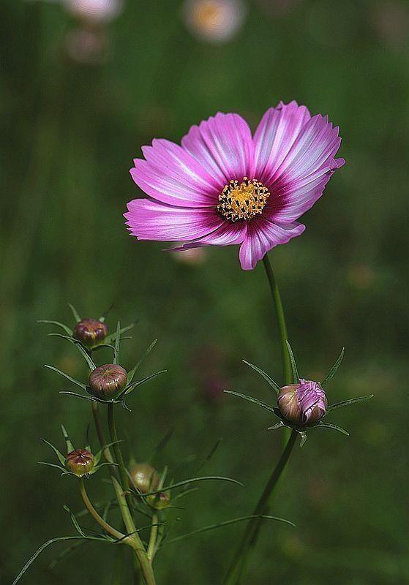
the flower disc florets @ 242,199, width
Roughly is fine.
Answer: 2 cm
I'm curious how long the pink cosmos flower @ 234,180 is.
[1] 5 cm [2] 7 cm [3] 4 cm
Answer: [2] 7 cm
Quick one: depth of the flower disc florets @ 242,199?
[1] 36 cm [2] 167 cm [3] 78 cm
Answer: [1] 36 cm
